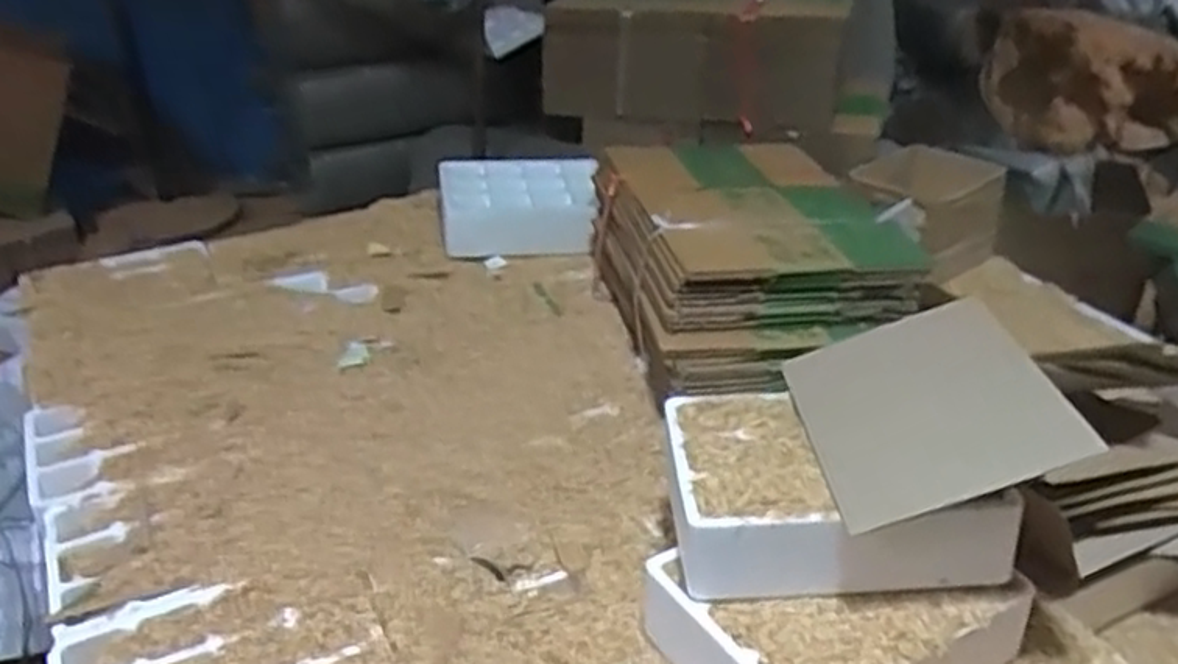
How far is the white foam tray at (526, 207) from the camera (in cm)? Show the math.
Endpoints: (440, 209), (597, 205)
Real span ≈ 22.3 cm
Span in the image = √((597 − 440)² + (209 − 205)²) = 157 px
Focal length ≈ 1010 px
Depth = focal length × real span / span in the image = 1010 × 22.3 / 157 = 143.5 cm
